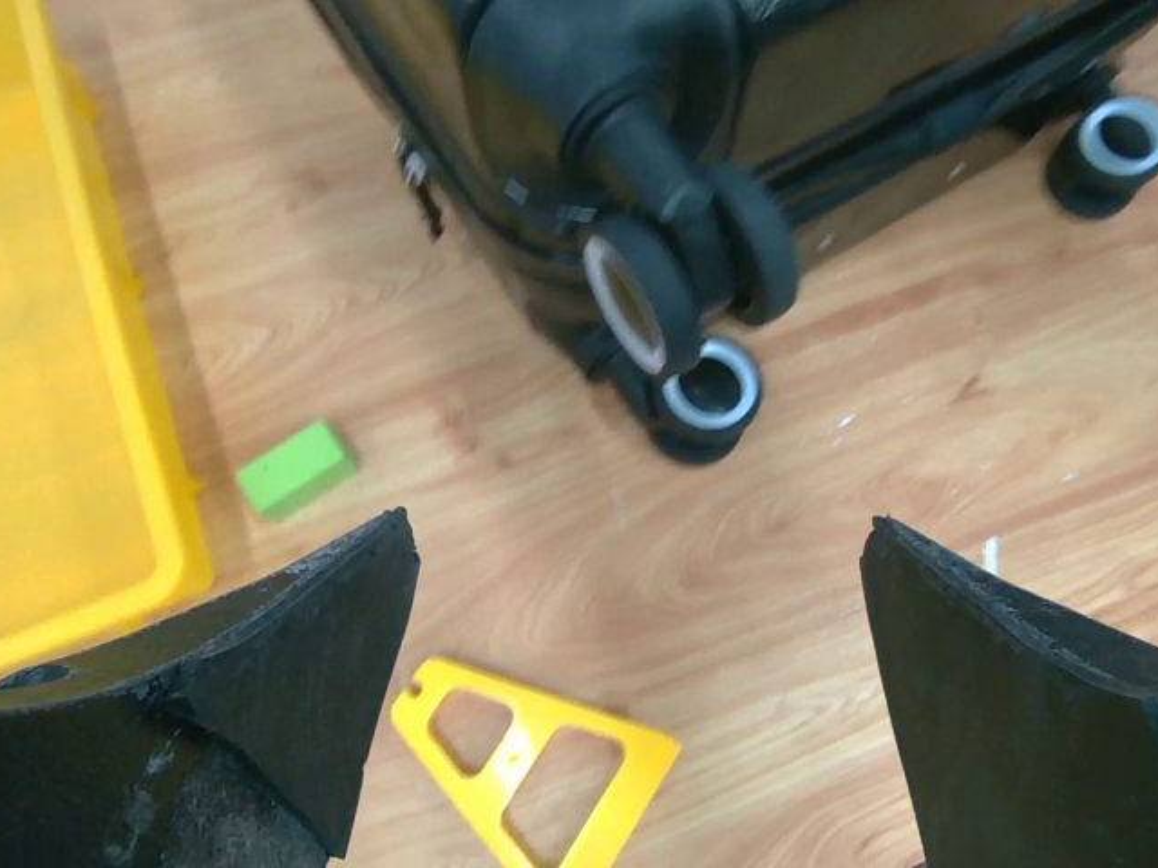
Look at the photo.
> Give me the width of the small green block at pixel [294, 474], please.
I'd say 3 cm.
